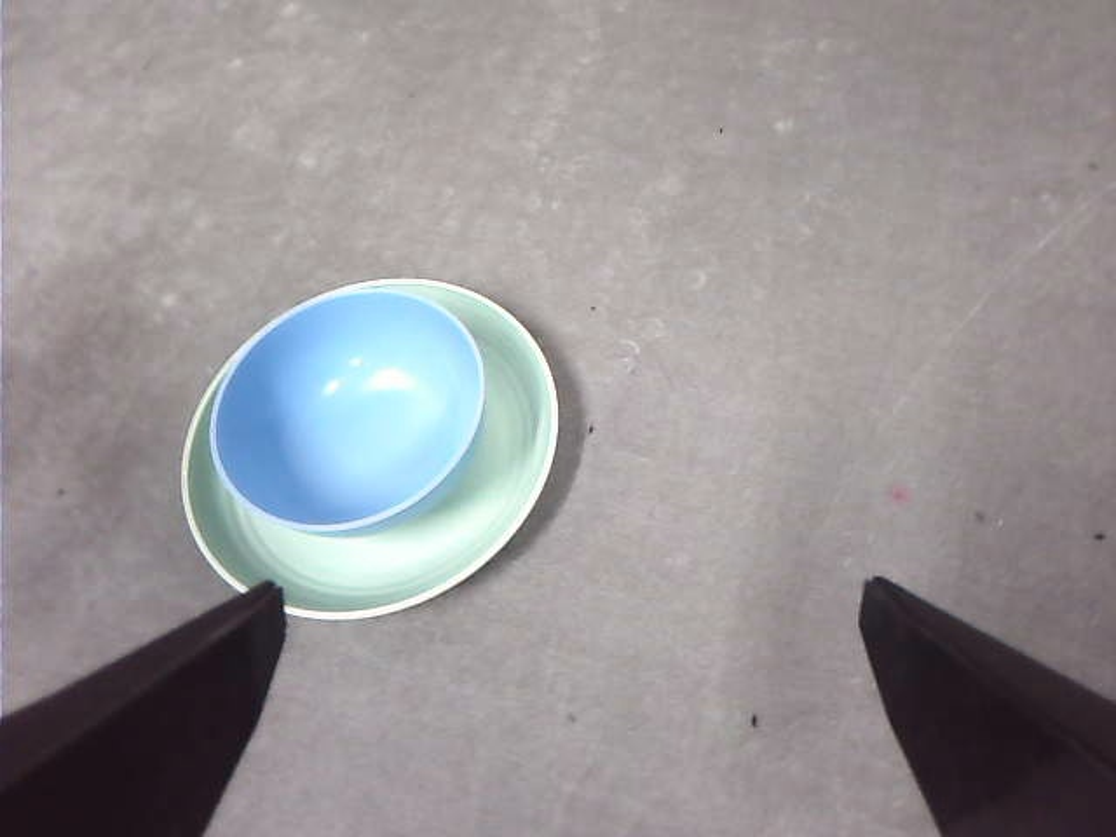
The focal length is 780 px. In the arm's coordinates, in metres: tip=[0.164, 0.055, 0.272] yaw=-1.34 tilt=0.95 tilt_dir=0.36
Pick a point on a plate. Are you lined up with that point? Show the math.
Plate: at (508, 471)
Where the gripper would land if it went straight down: (671, 805)
Offset right in the image ≈ -0.076 m
Offset up in the image ≈ 0.161 m
Image right, in the arm's axes = (cos(yaw), sin(yaw)) = (cos(-1.34), sin(-1.34)) = (0.229, -0.973)
Image up, in the arm's axes = (-sin(yaw), cos(yaw)) = (0.973, 0.229)
Move = offset right × image right + offset up × image up = -0.076 × (0.229, -0.973) + 0.161 × (0.973, 0.229) = (0.139, 0.111) m
New position = tip + move = (0.164, 0.055) + (0.139, 0.111) = (0.303, 0.166) m
Length of the move = √(0.139² + 0.111²) = 0.178 m
Lined up (within 0.02 m)? 0.178 ≥ 0.02, so no
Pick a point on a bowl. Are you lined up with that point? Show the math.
Bowl: at (351, 407)
Where the gripper would land if it went straight down: (671, 805)
Offset right in the image ≈ -0.168 m
Offset up in the image ≈ 0.205 m
Image right, in the arm's axes = (cos(yaw), sin(yaw)) = (cos(-1.34), sin(-1.34)) = (0.229, -0.973)
Image up, in the arm's axes = (-sin(yaw), cos(yaw)) = (0.973, 0.229)
Move = offset right × image right + offset up × image up = -0.168 × (0.229, -0.973) + 0.205 × (0.973, 0.229) = (0.161, 0.210) m
New position = tip + move = (0.164, 0.055) + (0.161, 0.210) = (0.325, 0.265) m
Length of the move = √(0.161² + 0.210²) = 0.265 m
Lined up (within 0.02 m)? 0.265 ≥ 0.02, so no
